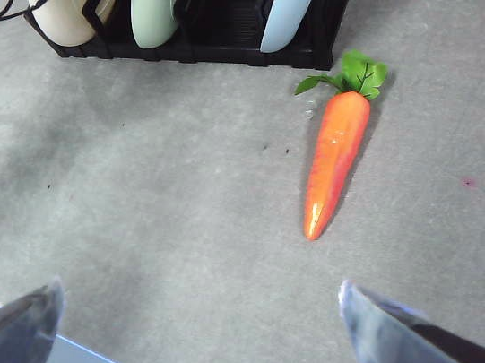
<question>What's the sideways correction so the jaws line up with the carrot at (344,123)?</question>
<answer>12.5 cm right</answer>
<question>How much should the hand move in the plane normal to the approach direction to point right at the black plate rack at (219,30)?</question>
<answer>1.8 cm right, 10.2 cm up</answer>
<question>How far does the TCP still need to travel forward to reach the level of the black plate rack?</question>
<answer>43.0 cm</answer>
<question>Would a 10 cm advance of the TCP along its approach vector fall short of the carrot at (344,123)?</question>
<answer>yes</answer>
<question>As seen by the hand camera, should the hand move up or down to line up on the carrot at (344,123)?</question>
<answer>up</answer>
